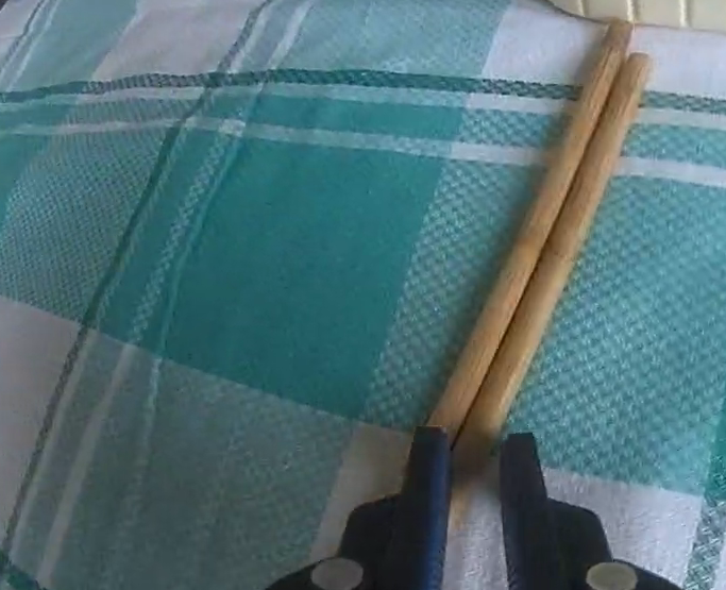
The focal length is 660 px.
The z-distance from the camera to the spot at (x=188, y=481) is 15.3 cm.
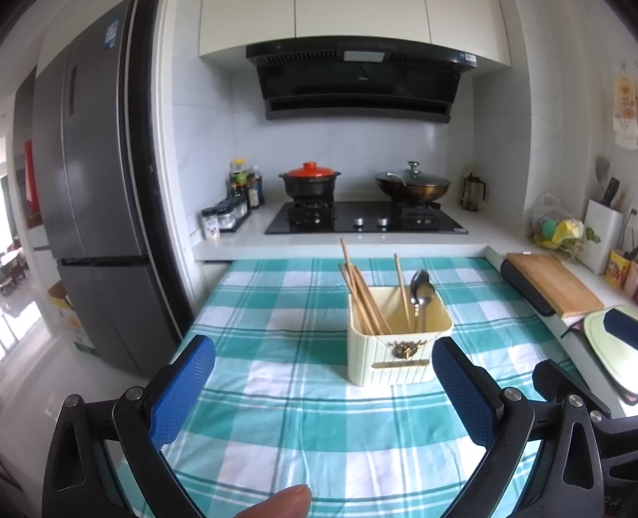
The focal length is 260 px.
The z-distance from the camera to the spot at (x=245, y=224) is 102.1 cm.
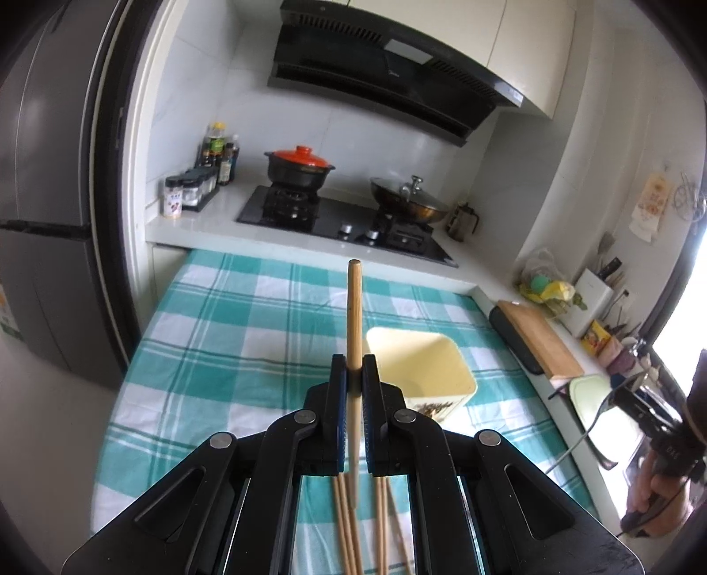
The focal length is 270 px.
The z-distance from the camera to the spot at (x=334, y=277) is 71.3 cm.
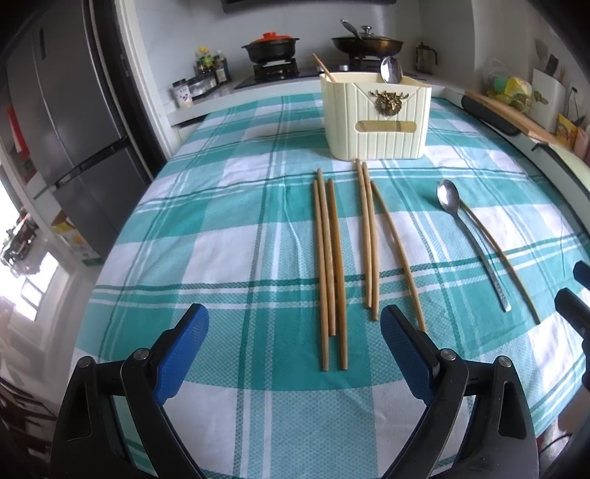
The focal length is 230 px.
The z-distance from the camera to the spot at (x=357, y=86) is 23.5 cm.
